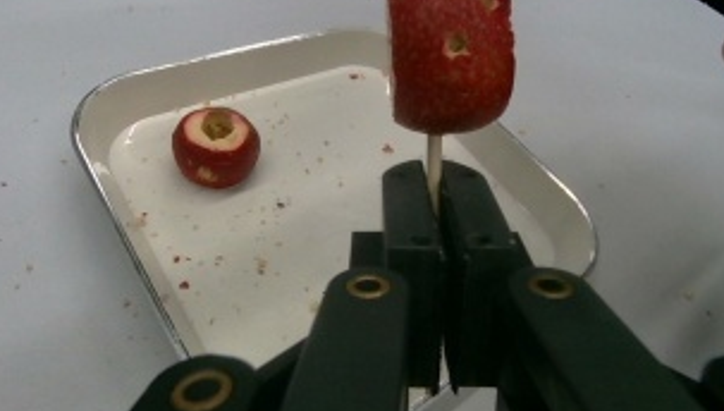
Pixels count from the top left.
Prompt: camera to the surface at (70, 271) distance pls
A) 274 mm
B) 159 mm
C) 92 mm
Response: B

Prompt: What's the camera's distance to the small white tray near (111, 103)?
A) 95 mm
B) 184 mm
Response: B

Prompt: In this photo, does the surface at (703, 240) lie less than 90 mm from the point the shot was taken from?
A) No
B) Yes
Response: A

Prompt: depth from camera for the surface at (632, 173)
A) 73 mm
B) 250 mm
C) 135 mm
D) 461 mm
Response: B

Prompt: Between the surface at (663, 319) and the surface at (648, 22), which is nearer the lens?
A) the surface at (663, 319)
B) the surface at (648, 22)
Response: A

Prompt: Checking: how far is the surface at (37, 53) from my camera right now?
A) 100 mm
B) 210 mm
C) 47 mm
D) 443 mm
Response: B

